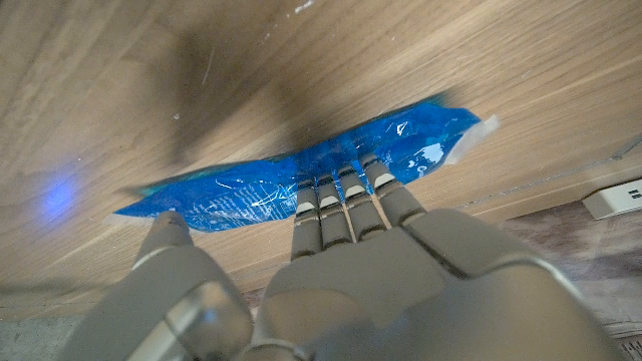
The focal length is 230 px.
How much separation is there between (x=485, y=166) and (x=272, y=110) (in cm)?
19.4

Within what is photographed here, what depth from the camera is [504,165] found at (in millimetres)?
206

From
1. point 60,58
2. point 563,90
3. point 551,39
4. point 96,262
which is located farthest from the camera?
point 96,262

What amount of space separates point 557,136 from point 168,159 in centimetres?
28.4

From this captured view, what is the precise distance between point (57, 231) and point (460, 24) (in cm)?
28.8

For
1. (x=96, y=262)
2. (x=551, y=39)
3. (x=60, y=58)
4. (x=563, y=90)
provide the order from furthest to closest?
(x=96, y=262)
(x=563, y=90)
(x=551, y=39)
(x=60, y=58)

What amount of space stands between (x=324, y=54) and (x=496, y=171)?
0.21 metres

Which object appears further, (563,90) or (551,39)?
(563,90)

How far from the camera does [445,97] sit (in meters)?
0.13

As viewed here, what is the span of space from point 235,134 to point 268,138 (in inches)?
0.71

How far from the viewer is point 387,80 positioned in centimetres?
11.1

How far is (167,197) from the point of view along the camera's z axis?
0.450 ft

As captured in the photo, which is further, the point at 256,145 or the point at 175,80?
the point at 256,145

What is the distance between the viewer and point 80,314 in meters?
0.41

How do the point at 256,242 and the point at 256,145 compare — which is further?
the point at 256,242

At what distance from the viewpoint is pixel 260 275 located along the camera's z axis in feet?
1.27

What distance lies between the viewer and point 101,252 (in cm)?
21.7

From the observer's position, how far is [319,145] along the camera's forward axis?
135mm

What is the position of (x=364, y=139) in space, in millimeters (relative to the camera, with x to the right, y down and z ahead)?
(27, -23, 125)

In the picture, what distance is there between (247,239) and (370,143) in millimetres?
177

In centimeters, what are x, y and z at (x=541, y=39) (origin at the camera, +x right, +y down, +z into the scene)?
(10.6, -6.3, 10.6)

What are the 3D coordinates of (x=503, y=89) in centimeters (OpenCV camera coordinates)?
(10.7, -5.0, 12.8)

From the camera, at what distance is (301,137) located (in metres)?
0.13
